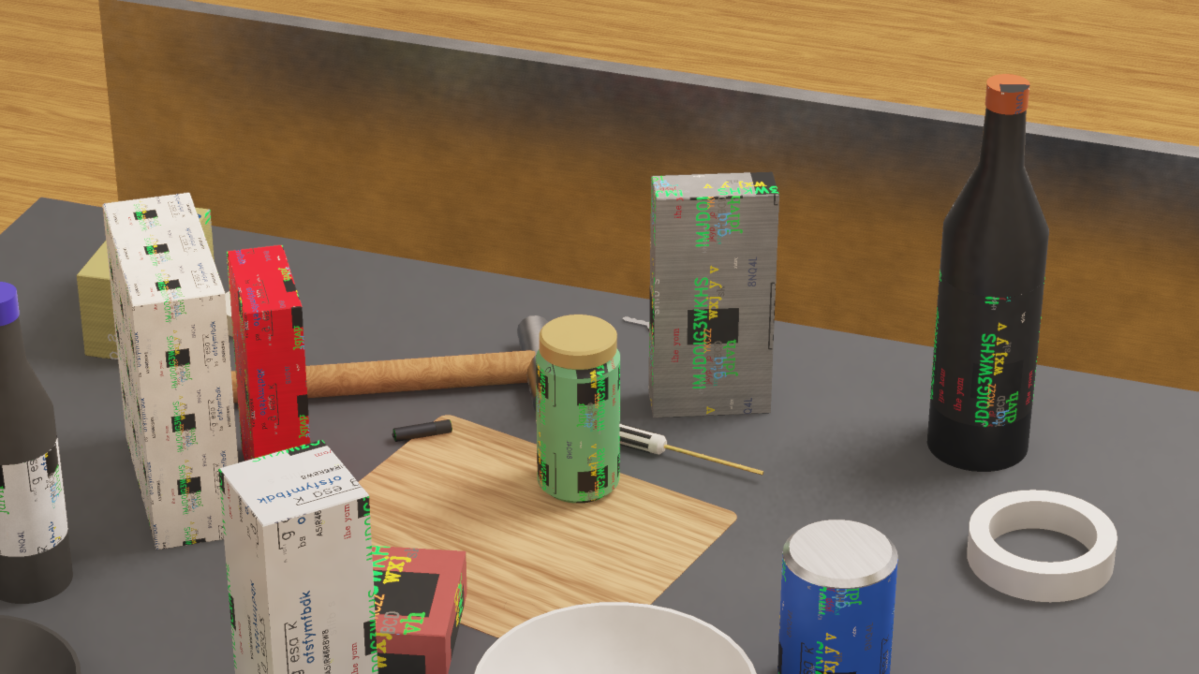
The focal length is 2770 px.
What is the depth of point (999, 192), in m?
1.961
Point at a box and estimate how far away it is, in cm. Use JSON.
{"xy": [268, 352], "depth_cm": 194.3}
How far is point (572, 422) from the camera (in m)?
1.981
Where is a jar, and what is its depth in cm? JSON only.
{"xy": [578, 408], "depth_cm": 197.4}
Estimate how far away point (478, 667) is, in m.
1.770
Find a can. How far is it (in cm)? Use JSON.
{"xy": [836, 600], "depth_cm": 176.1}
